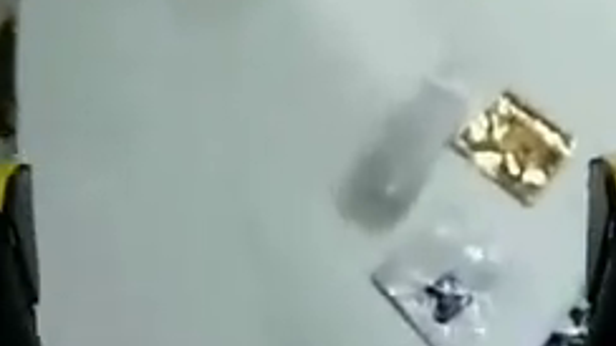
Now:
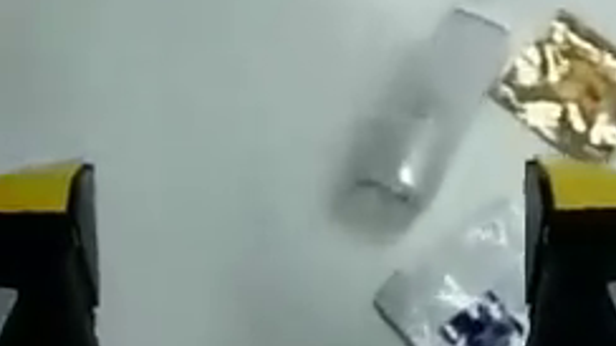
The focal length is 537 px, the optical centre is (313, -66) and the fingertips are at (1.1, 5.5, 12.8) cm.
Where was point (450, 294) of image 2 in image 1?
[423, 273]
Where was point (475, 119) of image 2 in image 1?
[438, 160]
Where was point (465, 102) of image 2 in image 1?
[432, 147]
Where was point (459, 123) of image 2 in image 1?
[427, 161]
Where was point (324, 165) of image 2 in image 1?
[332, 180]
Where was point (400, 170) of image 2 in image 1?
[391, 187]
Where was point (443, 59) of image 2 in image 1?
[418, 114]
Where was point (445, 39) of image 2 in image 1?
[420, 100]
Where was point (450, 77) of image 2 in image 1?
[423, 128]
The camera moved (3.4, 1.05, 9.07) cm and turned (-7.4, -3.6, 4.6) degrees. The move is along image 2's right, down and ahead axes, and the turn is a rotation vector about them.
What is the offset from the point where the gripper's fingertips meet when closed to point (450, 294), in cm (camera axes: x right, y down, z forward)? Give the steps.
Match in image 1: (423, 273)
Lens distortion: large, but it has little effect on this depth
Corrected for the turn = (423, 273) rotated by (7.4, 3.6, -4.6) degrees = (473, 177)
Parallax in y = 177 − 294 = -117 px
Pixels from centre = 177 − (-66) = 243 px
Depth = (focal length × move down − pixels from centre × move ahead) ÷ parallax = (537 × 1.05 − 243 × 9.07) ÷ (-117) = (563.85 − 2204.01) ÷ (-117) = -1640.16 ÷ (-117) = 14.0 cm
Right of the camera ≈ 4.4 cm
Down from the camera ≈ 11.6 cm
Offset = (right, down, depth) − fingertips = (4.4, 11.6, 14.0) − (1.1, 5.5, 12.8) = (3.3, 6.1, 1.2) cm
Between the fingers? no
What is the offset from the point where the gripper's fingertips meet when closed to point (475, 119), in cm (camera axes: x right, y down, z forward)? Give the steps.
Match in image 1: (438, 160)
Lens distortion: too large to triangulate
Estimated depth ≈ 20.2 cm
Right of the camera ≈ 6.6 cm
Down from the camera ≈ 7.5 cm
Offset = (right, down, depth) − fingertips = (6.6, 7.5, 20.2) − (1.1, 5.5, 12.8) = (5.5, 2.0, 7.4) cm
Between the fingers? no
